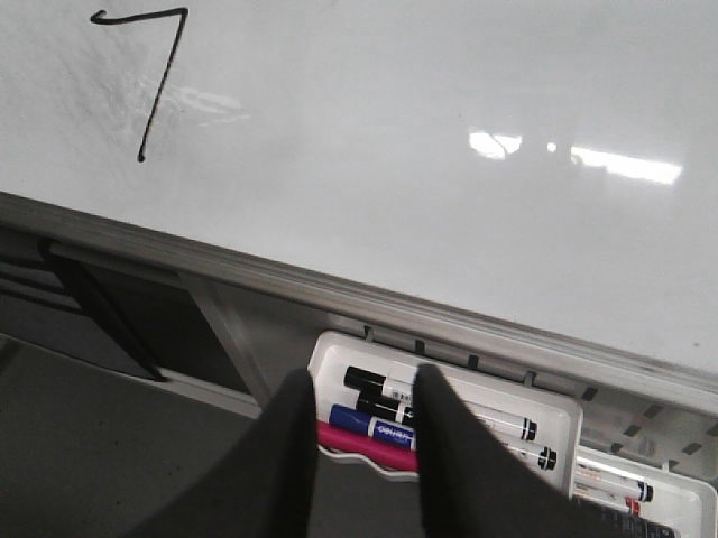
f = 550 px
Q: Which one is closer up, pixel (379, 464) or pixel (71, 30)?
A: pixel (71, 30)
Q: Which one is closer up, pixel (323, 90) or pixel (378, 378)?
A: pixel (323, 90)
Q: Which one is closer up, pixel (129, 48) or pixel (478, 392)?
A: pixel (129, 48)
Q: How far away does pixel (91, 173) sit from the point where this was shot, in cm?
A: 32.0
